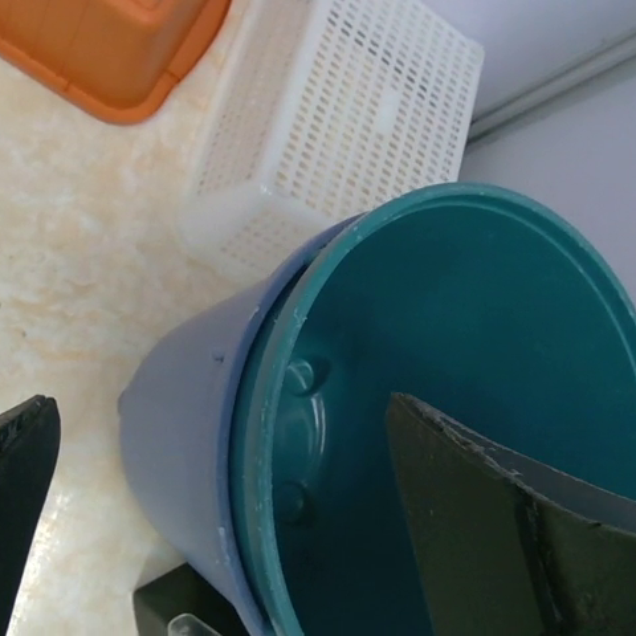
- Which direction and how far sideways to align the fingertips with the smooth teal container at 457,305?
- 14.2 centimeters right
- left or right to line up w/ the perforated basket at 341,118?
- Right
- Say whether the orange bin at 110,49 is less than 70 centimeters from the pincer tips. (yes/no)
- Yes
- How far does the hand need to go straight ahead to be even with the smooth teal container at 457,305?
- 15.8 centimeters
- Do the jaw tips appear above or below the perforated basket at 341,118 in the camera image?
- Below
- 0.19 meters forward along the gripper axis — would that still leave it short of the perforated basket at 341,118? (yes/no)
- Yes
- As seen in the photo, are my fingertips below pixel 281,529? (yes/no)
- No
